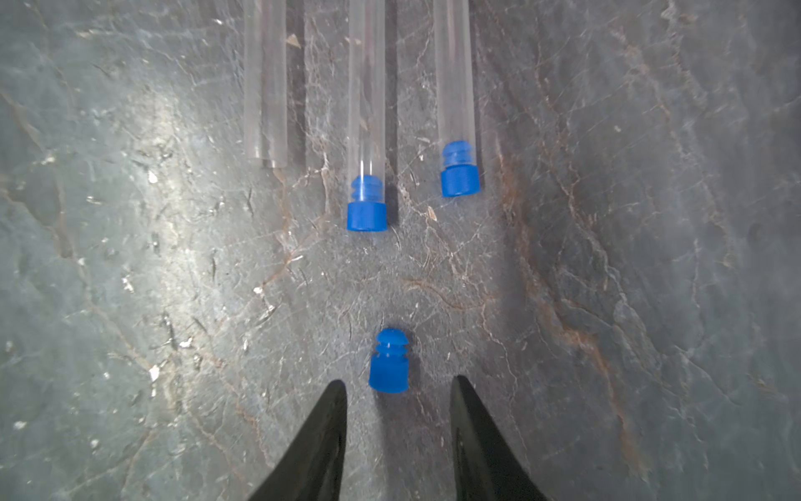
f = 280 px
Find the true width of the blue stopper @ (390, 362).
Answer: 0.6 in.
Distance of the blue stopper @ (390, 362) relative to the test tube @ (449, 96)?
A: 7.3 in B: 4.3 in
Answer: B
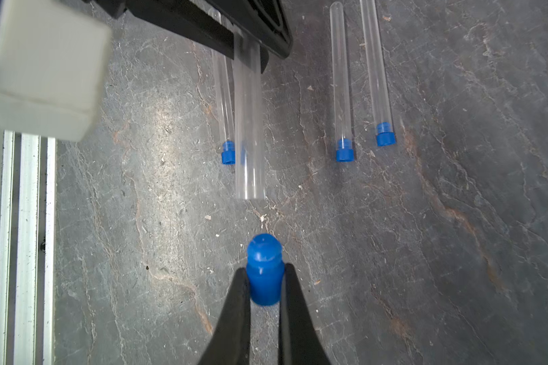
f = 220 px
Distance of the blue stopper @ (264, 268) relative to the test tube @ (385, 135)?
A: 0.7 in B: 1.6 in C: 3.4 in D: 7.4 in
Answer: D
